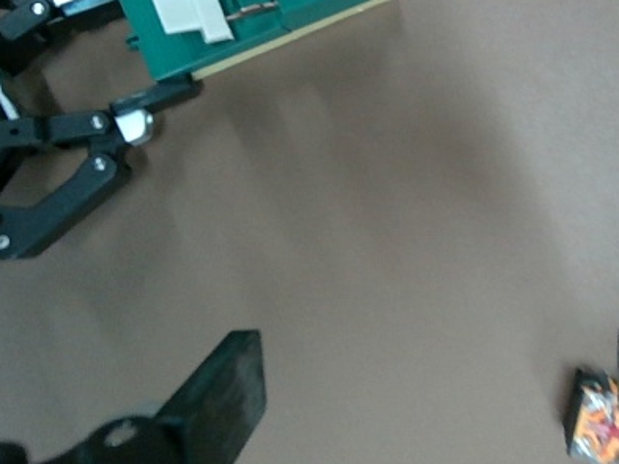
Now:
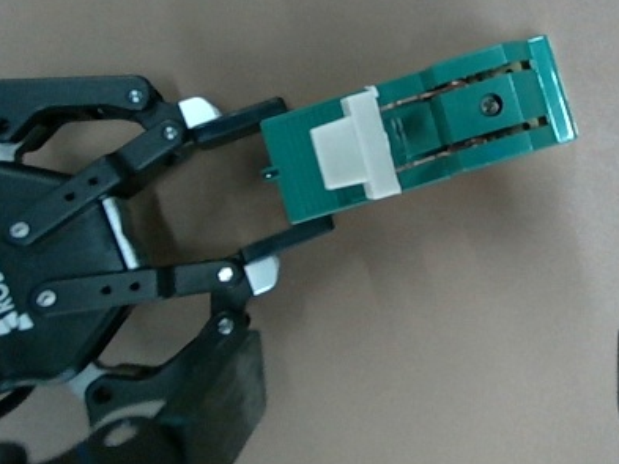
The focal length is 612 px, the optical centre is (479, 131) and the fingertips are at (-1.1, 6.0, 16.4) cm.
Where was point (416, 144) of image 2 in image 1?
[248, 0]
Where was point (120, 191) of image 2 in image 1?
[0, 61]
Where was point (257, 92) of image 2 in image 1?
out of view
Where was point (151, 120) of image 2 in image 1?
[21, 0]
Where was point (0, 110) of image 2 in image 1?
out of view
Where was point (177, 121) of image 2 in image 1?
out of view
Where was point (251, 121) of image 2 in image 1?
out of view
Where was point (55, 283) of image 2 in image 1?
out of view
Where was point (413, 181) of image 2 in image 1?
[250, 32]
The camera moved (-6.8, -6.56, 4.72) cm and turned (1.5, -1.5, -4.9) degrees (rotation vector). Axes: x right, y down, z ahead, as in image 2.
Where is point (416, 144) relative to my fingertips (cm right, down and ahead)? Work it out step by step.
Match in image 1: (248, 0)
Lens distortion: small
Without the rotation = (248, 0) rotated by (-1.5, 1.5, 4.9) degrees = (278, 0)
Shift in y = 0 - 144 = -144 px
Pixels from centre = 0 - 131 = -131 px
Depth = (focal length * move down - pixels from centre * move ahead) / shift = (612 * (-6.56) - (-131) * 4.72) / (-144) = (-4014.72 - (-618.32)) / (-144) = -3396.4 / (-144) = 23.6 cm
Right of the camera = (x - centre x) * depth / focal length = (416 - 479) * 23.6 / 612 = -2.4 cm
Down from the camera = (y - centre y) * depth / focal length = (144 - 131) * 23.6 / 612 = 0.5 cm
From the fingertips = (right, down, depth) - fingertips = (-2.4, 0.5, 23.6) - (-1.1, 6.0, 16.4) = (-1.3, -5.5, 7.2) cm
Between the fingers? no
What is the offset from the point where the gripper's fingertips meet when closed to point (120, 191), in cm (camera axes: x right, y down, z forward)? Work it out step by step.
Match in image 1: (0, 61)
Lens distortion: small
Without the rotation = (0, 61) rotated by (-1.5, 1.5, 4.9) degrees = (34, 39)
Shift in y = 39 - 191 = -152 px
Pixels from centre = 39 - 131 = -92 px
Depth = (focal length * move down - pixels from centre * move ahead) / shift = (612 * (-6.56) - (-92) * 4.72) / (-152) = (-4014.72 - (-434.24)) / (-152) = -3580.48 / (-152) = 23.6 cm
Right of the camera ~ -14.0 cm
Down from the camera ~ 2.3 cm
From the fingertips = (right, down, depth) - fingertips = (-14.0, 2.3, 23.6) - (-1.1, 6.0, 16.4) = (-12.9, -3.7, 7.2) cm
Between the fingers? no
